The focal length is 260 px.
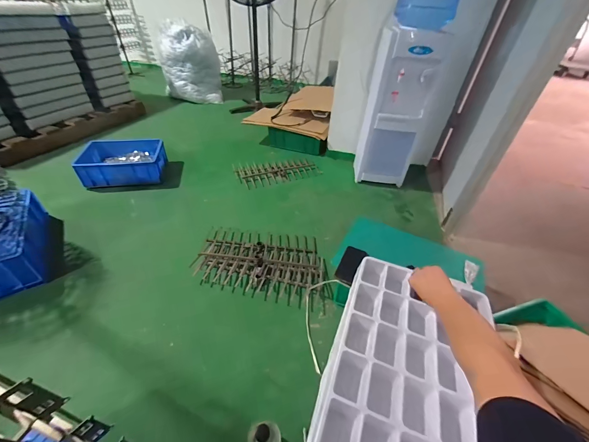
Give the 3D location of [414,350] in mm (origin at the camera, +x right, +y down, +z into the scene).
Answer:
(267, 286, 582)

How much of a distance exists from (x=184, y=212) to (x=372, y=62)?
1257 millimetres

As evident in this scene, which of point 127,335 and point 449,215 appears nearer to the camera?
point 127,335

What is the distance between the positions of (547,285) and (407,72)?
3.619 ft

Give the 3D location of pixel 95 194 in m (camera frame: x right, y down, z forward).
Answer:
(-1.033, -0.137, 1.361)

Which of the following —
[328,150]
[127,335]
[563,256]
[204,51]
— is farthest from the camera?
[204,51]

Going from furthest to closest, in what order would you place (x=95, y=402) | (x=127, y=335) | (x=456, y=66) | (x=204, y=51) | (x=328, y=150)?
1. (x=204, y=51)
2. (x=328, y=150)
3. (x=456, y=66)
4. (x=127, y=335)
5. (x=95, y=402)

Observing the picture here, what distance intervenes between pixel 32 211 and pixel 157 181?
53.1 cm

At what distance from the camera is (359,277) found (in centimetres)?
67.3

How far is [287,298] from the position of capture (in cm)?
97.0

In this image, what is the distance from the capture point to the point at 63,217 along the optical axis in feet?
3.933

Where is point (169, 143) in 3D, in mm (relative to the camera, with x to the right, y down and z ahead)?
(-838, -519, 1766)

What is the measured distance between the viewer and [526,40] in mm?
962

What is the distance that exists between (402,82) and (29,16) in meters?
2.015

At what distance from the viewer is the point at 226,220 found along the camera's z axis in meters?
1.281

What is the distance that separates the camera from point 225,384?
804 millimetres

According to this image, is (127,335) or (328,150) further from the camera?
(328,150)

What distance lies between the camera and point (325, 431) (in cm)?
45.8

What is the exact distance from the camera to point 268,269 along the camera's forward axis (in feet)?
3.390

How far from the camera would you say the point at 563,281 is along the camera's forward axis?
1.093 m

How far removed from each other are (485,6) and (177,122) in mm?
1859

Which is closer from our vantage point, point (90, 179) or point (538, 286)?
point (538, 286)

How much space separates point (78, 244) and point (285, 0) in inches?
93.00
